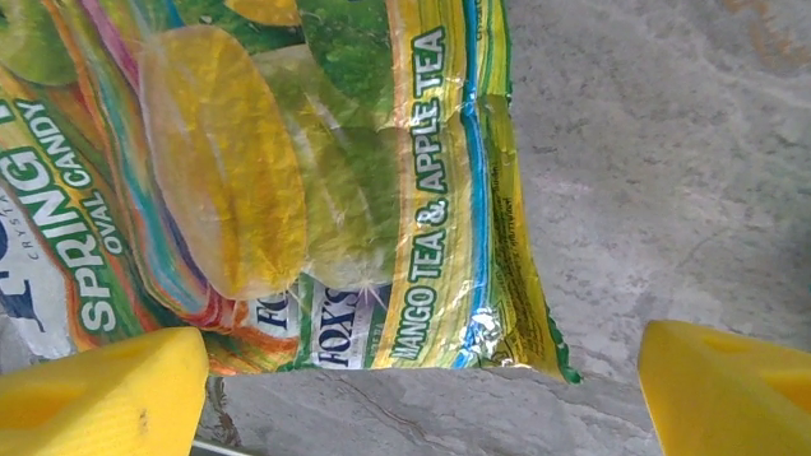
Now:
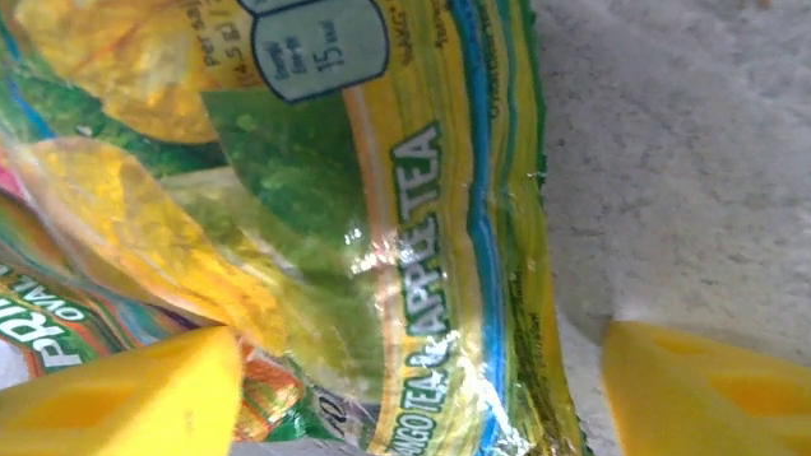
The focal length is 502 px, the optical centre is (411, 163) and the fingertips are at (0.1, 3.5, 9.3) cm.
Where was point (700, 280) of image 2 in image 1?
[626, 181]
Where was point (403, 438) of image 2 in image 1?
[409, 323]
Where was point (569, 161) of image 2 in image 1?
[529, 93]
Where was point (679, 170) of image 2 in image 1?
[606, 95]
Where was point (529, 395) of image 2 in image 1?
[505, 281]
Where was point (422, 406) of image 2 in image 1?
[426, 272]
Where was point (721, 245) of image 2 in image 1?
[638, 151]
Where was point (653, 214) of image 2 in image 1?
[590, 131]
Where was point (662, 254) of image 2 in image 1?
[598, 162]
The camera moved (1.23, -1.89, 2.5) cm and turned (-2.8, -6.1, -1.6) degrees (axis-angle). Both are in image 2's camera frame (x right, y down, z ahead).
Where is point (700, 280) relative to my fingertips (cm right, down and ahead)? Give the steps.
Same point in image 1: (626, 181)
Lens distortion: small
Without the rotation = (626, 181) rotated by (2.8, 6.1, 1.6) degrees = (692, 164)
Parallax in y = 164 − 280 = -116 px
Pixels from centre = 164 − 163 = 1 px
Depth = (focal length × move down − pixels from centre × move ahead) / parallax = (502 × (-1.89) − 1 × 2.5) / (-116) = (-948.78 − 2.5) / (-116) = -951.28 / (-116) = 8.2 cm
Right of the camera = (x − centre x) × depth / focal length = (700 − 411) × 8.2 / 502 = 4.7 cm
Down from the camera = (y − centre y) × depth / focal length = (280 − 163) × 8.2 / 502 = 1.9 cm
From the fingertips = (right, down, depth) − fingertips = (4.7, 1.9, 8.2) − (0.1, 3.5, 9.3) = (4.6, -1.6, -1.1) cm
Is that point where the fingertips would close? no
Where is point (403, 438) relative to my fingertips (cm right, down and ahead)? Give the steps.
Same point in image 1: (409, 323)
Lens distortion: small
Without the rotation = (409, 323) rotated by (2.8, 6.1, 1.6) degrees = (458, 298)
Parallax in y = 298 − 438 = -140 px
Pixels from centre = 298 − 163 = 135 px
Depth = (focal length × move down − pixels from centre × move ahead) / parallax = (502 × (-1.89) − 135 × 2.5) / (-140) = (-948.78 − 337.5) / (-140) = -1286.28 / (-140) = 9.2 cm
Right of the camera = (x − centre x) × depth / focal length = (403 − 411) × 9.2 / 502 = -0.1 cm
Down from the camera = (y − centre y) × depth / focal length = (438 − 163) × 9.2 / 502 = 5.0 cm
From the fingertips = (right, down, depth) − fingertips = (-0.1, 5.0, 9.2) − (0.1, 3.5, 9.3) = (-0.2, 1.5, -0.1) cm
Is that point where the fingertips would close? maybe
